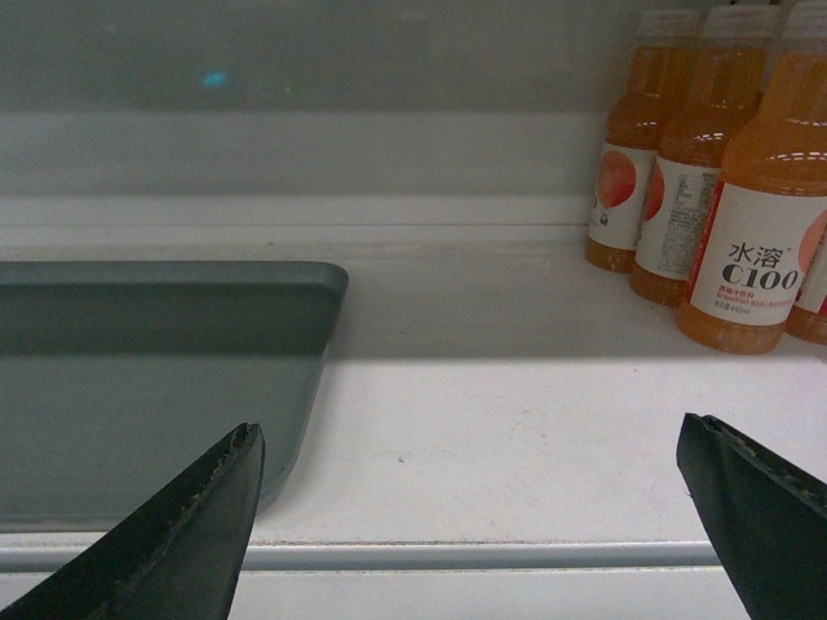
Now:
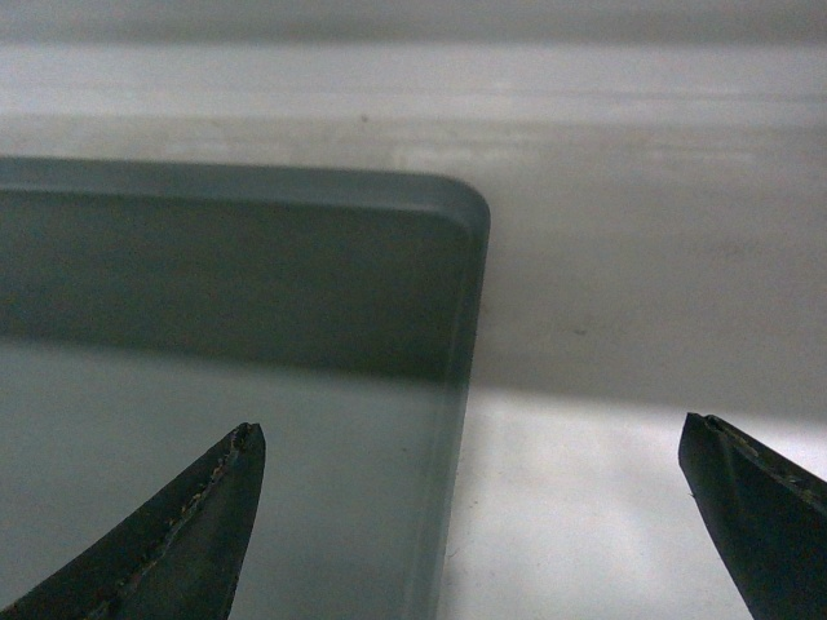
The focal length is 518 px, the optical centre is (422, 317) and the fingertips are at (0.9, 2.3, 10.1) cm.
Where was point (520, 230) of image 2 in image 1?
[368, 290]
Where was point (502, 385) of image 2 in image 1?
[352, 356]
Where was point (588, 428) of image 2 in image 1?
[403, 369]
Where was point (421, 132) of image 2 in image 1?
[310, 249]
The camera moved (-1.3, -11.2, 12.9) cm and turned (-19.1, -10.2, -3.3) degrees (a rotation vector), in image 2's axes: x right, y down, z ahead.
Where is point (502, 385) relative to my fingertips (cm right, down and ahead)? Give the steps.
In image 1: (352, 356)
Lens distortion: small
With the camera's turn undone = (352, 356) rotated by (19.1, 10.2, 3.3) degrees = (448, 179)
Parallax in y = 179 − 385 = -206 px
Pixels from centre = 179 − 317 = -138 px
Depth = (focal length × move down − pixels from centre × move ahead) ÷ parallax = (518 × (-11.2) − (-138) × 12.9) ÷ (-206) = (-5801.6 − (-1780.2)) ÷ (-206) = -4021.4 ÷ (-206) = 19.5 cm
Right of the camera = (x − centre x) × depth ÷ focal length = (502 − 422) × 19.5 ÷ 518 = 3.0 cm
Down from the camera = (y − centre y) × depth ÷ focal length = (385 − 317) × 19.5 ÷ 518 = 2.6 cm
From the fingertips = (right, down, depth) − fingertips = (3.0, 2.6, 19.5) − (0.9, 2.3, 10.1) = (2.1, 0.3, 9.4) cm
Between the fingers? no
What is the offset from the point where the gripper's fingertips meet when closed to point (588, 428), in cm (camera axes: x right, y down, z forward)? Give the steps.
In image 1: (403, 369)
Lens distortion: small
With the camera's turn undone = (403, 369) rotated by (19.1, 10.2, 3.3) degrees = (499, 195)
Parallax in y = 195 − 428 = -233 px
Pixels from centre = 195 − 317 = -122 px
Depth = (focal length × move down − pixels from centre × move ahead) ÷ parallax = (518 × (-11.2) − (-122) × 12.9) ÷ (-233) = (-5801.6 − (-1573.8)) ÷ (-233) = -4227.8 ÷ (-233) = 18.1 cm
Right of the camera = (x − centre x) × depth ÷ focal length = (588 − 422) × 18.1 ÷ 518 = 5.8 cm
Down from the camera = (y − centre y) × depth ÷ focal length = (428 − 317) × 18.1 ÷ 518 = 3.9 cm
From the fingertips = (right, down, depth) − fingertips = (5.8, 3.9, 18.1) − (0.9, 2.3, 10.1) = (4.9, 1.6, 8.0) cm
Between the fingers? no
